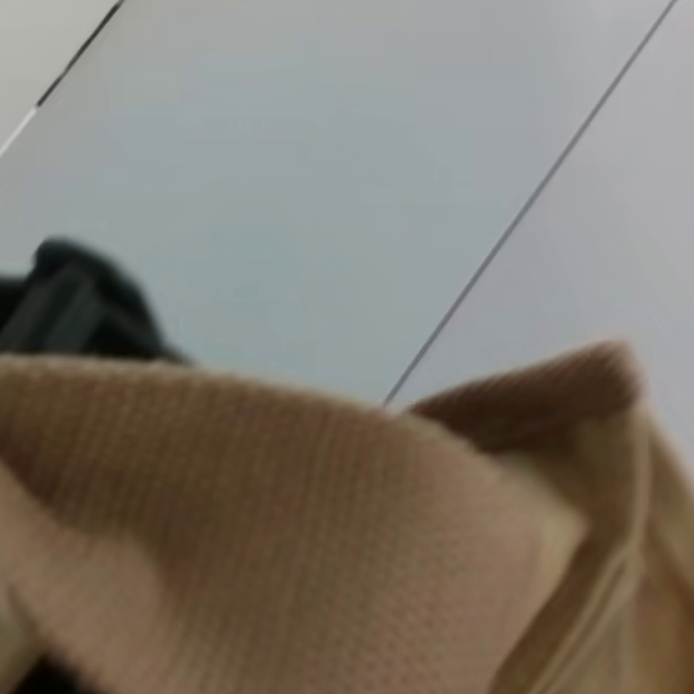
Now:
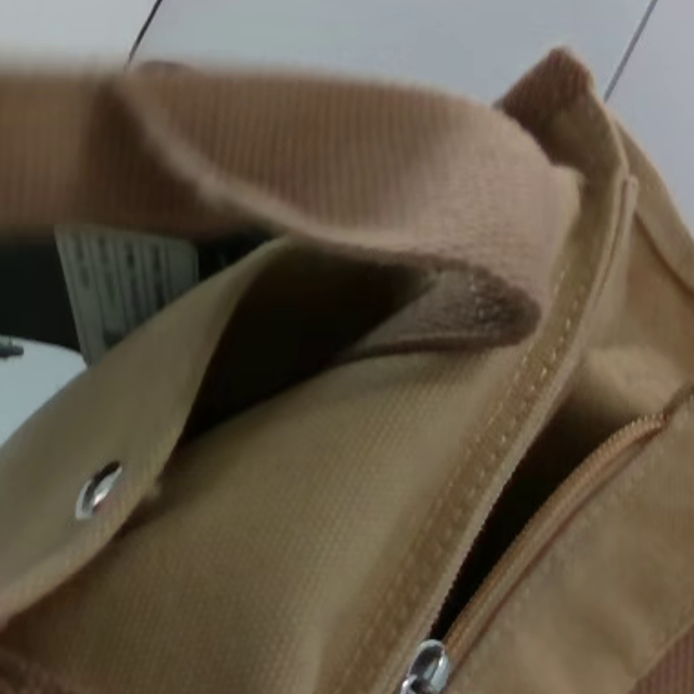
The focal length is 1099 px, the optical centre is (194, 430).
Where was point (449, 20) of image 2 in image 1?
[385, 101]
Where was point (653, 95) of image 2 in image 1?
[568, 213]
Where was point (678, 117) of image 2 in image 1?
[589, 238]
